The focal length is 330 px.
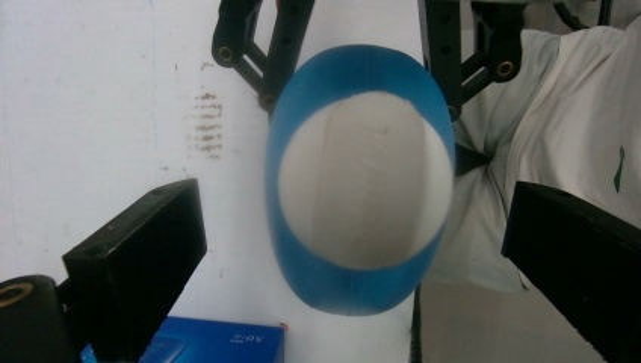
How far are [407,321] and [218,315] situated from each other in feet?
0.719

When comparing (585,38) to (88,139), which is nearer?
(88,139)

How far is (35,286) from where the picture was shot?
0.067 meters

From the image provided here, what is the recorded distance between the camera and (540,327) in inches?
40.98

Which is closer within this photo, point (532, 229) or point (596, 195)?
point (532, 229)

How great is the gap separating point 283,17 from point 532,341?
1.304 m

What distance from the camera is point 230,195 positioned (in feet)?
1.210

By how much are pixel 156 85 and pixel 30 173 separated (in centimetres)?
18.8

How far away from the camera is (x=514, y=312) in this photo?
1.045m

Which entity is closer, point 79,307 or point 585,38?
point 79,307

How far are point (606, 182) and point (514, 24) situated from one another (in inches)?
14.89

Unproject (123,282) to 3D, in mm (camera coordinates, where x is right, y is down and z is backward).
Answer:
(-44, 23, -73)

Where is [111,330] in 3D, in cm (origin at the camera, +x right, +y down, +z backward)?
(-4.7, 3.4, -7.3)

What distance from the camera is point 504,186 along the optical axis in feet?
1.474

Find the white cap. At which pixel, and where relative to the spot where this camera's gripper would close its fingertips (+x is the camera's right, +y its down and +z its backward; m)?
(363, 177), offset (-0.004, -0.008, 0.070)

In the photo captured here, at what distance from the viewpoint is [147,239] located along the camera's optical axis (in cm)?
8.2

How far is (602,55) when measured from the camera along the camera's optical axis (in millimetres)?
387

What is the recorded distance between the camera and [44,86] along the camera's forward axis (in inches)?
14.60
